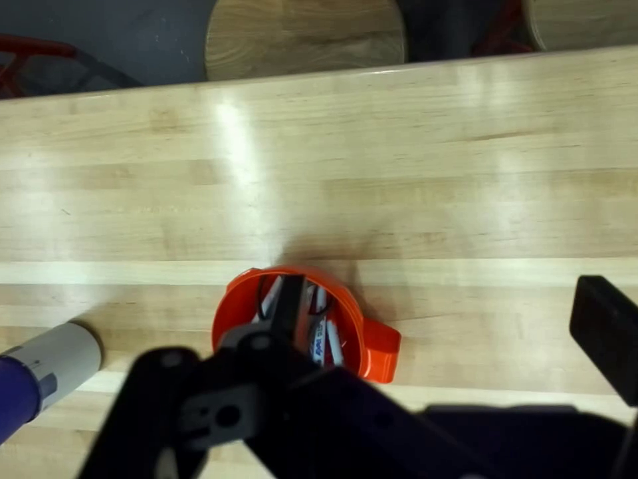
1. What's the camera's distance to the red handled bowl at (381, 352)? Give it in cm.
40.8 centimeters
2. how far away is the surface at (36, 313) from the camera in this shot
Give it in cm.
58.8 centimeters
3. Tell me whether the surface at (367, 340) is closer to the camera than the surface at (537, 418).
No
4. What's the z-distance of the surface at (205, 246) from the camera? Give it in cm.
51.2 centimeters
5. Taking 30 centimeters as the threshold, is the surface at (347, 285) beyond it from the camera?
Yes
